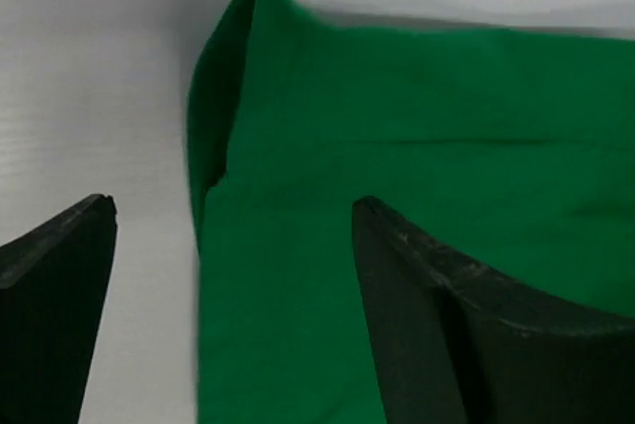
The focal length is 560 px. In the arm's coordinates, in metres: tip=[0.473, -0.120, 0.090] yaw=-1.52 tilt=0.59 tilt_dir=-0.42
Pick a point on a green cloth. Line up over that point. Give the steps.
Green cloth: at (549, 154)
Where the gripper would land: (186, 119)
Offset right in the image ~ 0.172 m
Offset up in the image ~ -0.035 m
Image right, in the arm's axes = (cos(yaw), sin(yaw)) = (cos(-1.52), sin(-1.52)) = (0.051, -0.999)
Image up, in the arm's axes = (-sin(yaw), cos(yaw)) = (0.999, 0.051)
Move = offset right * image right + offset up * image up = 0.172 * (0.051, -0.999) + (-0.035) * (0.999, 0.051) = (-0.026, -0.174) m
Target = tip + move = (0.473, -0.120) + (-0.026, -0.174) = (0.447, -0.294) m
Length of the move = sqrt((-0.026)**2 + (-0.174)**2) = 0.176 m
Already lined up (within 0.02 m)? 0.176 >= 0.02, so no
